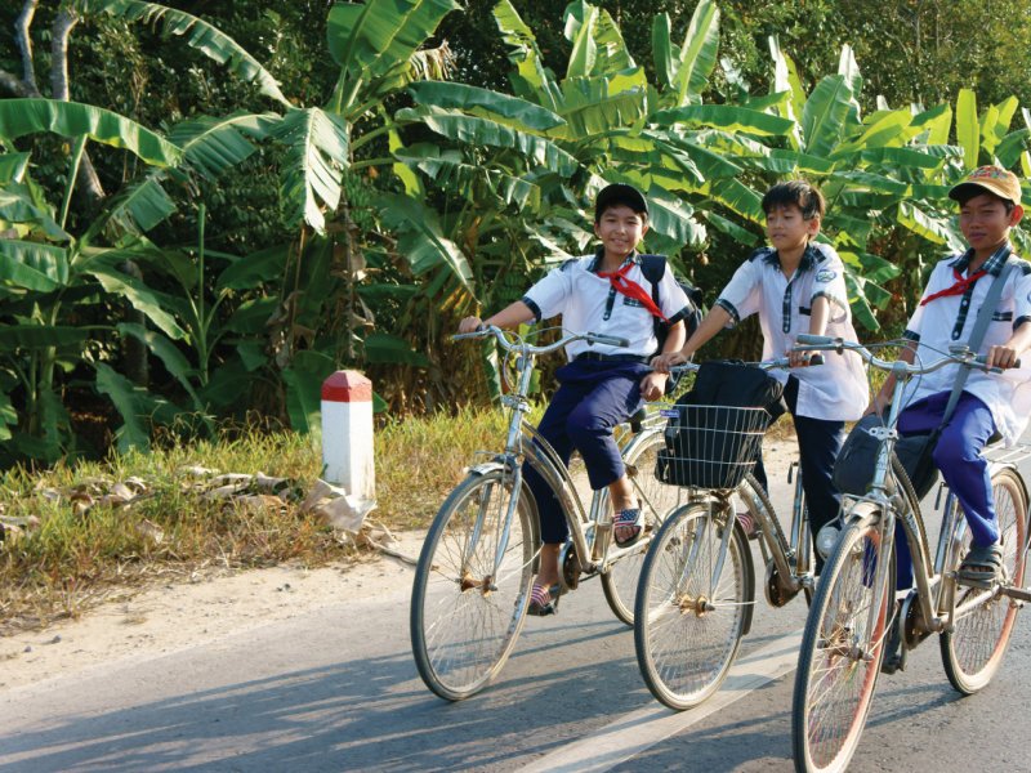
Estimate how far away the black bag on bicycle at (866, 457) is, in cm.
367.6
